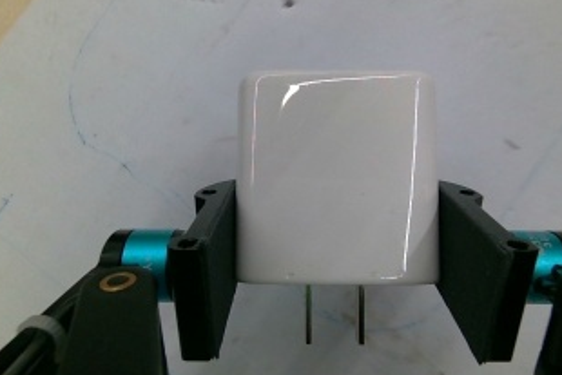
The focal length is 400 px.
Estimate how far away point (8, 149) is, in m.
0.16
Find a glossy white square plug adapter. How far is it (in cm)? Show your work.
Pixel: (338, 180)
Edge pixels: (338, 73), (338, 283)
Apparent size = 283 − 73 = 210 px
Real size ≈ 5.0 cm
Distance = focal length × real size ÷ apparent size = 400 × 5.0 ÷ 210 = 9.5 cm
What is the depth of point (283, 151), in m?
0.09
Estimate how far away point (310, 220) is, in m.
0.09
